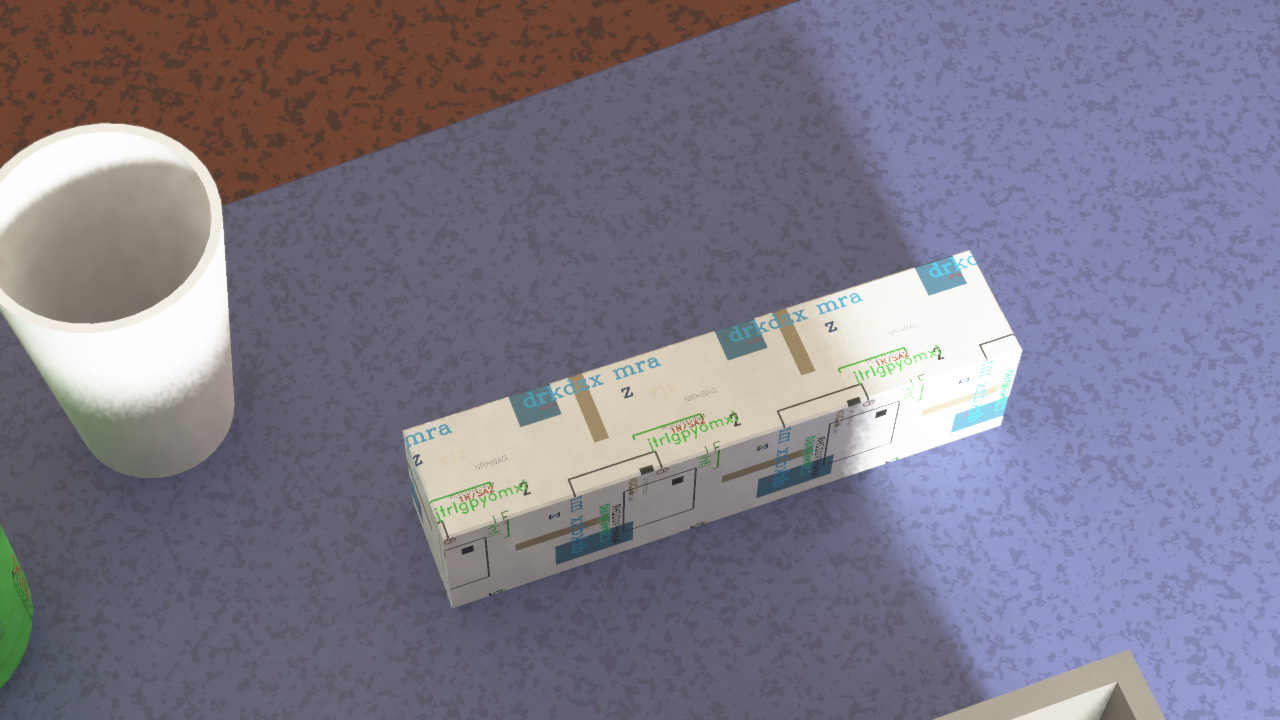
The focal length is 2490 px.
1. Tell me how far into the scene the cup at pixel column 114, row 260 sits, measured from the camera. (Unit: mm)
The cup at pixel column 114, row 260 is at a depth of 748 mm.
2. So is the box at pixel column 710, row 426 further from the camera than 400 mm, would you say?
yes
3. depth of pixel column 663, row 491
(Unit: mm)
As far as I can tell, pixel column 663, row 491 is 729 mm from the camera.
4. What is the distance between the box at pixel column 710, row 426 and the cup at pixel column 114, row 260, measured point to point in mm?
The distance of the box at pixel column 710, row 426 from the cup at pixel column 114, row 260 is about 187 mm.
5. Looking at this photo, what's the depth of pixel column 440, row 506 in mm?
As far as I can tell, pixel column 440, row 506 is 708 mm from the camera.
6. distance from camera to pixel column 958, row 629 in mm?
In this image, the depth of pixel column 958, row 629 is roughly 744 mm.
